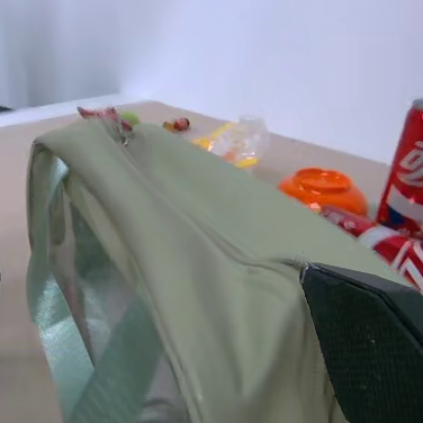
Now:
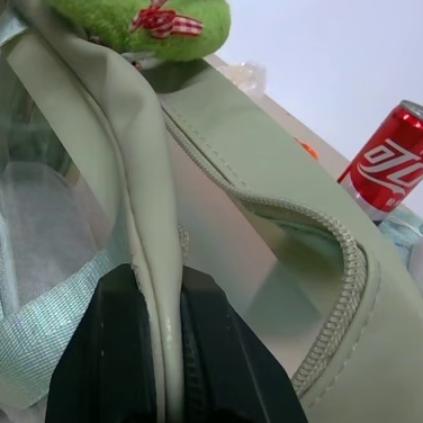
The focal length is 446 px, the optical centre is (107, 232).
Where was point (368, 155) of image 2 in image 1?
[404, 163]
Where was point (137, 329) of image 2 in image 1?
on the gripper
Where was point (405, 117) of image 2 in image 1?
out of view
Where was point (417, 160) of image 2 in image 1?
out of view
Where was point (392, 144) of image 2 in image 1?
out of view
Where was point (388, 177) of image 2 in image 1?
out of view
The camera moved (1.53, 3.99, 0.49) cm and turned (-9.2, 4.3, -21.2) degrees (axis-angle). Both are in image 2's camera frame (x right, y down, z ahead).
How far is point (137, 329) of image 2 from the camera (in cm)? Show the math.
Same point in image 1: it moves with the camera, so can't triangulate
Depth by eye ≈ 6.7 cm
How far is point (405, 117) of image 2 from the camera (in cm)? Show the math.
Same point in image 1: out of view, so can't triangulate
Depth by eye ≈ 37.0 cm
